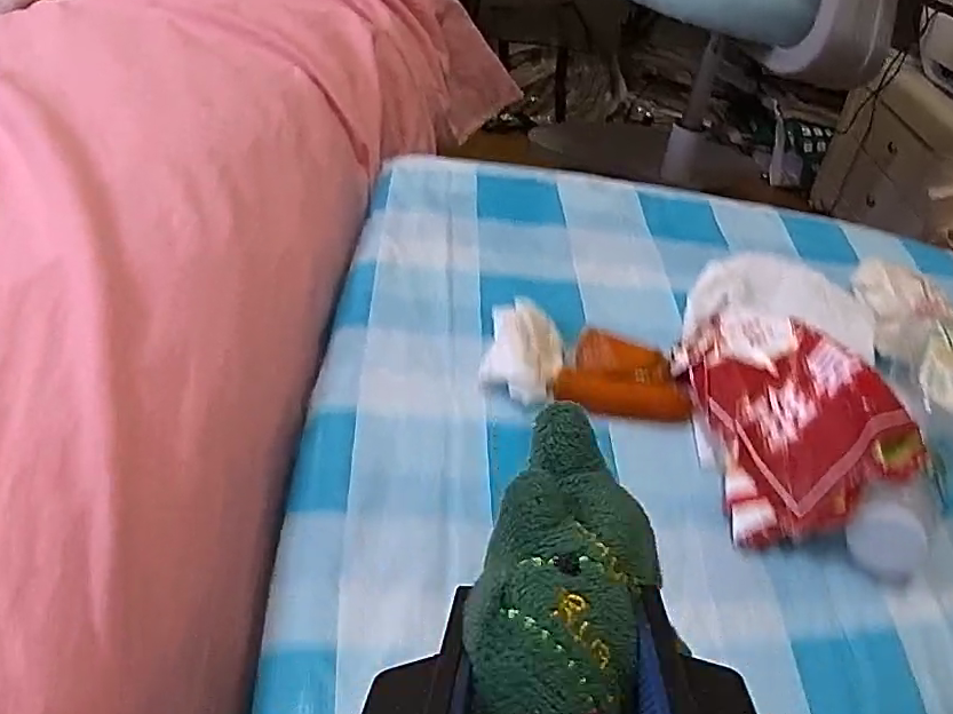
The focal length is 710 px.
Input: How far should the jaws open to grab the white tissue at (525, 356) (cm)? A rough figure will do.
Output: It measures about 3 cm.
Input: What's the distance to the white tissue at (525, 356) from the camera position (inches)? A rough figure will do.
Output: I'd say 12 in.
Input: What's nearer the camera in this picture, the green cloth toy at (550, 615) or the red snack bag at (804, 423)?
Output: Going with the green cloth toy.
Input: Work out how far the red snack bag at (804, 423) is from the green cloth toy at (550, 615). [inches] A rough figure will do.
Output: Around 9 in, point to point.
